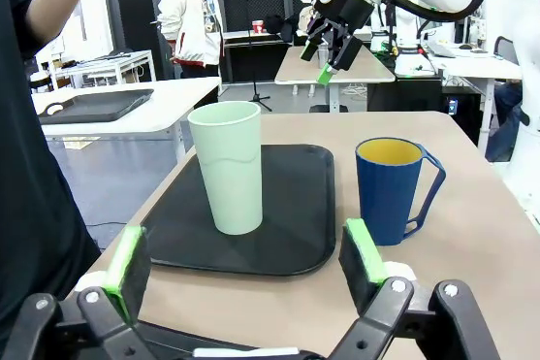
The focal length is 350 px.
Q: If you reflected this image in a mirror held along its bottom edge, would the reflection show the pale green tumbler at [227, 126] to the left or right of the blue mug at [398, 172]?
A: left
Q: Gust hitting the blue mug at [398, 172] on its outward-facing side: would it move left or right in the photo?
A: left
